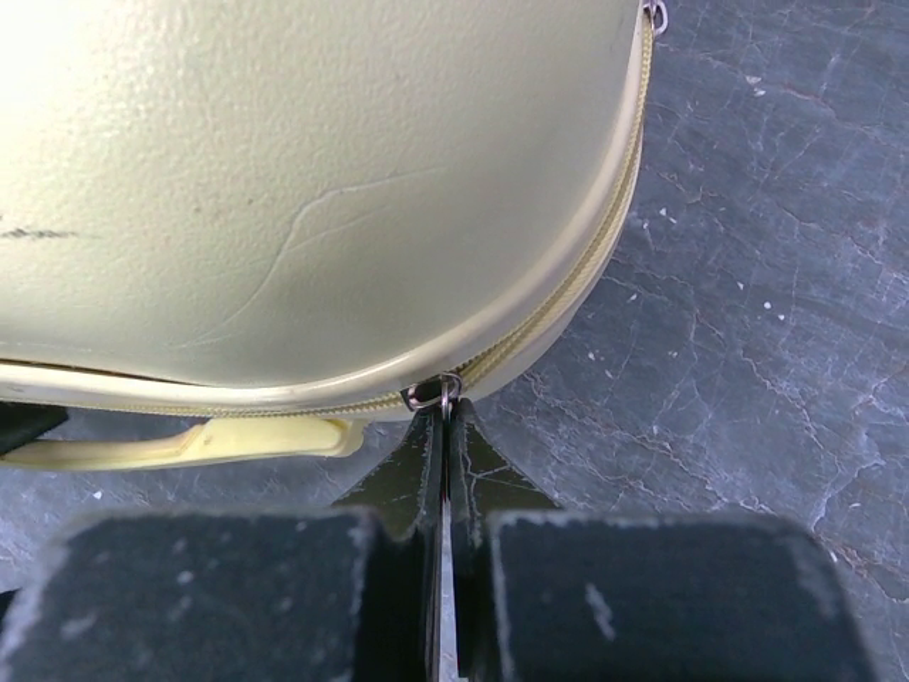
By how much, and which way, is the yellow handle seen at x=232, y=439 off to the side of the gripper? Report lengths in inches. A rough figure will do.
Left: 3 inches.
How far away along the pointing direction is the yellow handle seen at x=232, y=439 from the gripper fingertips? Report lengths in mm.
Approximately 8 millimetres.
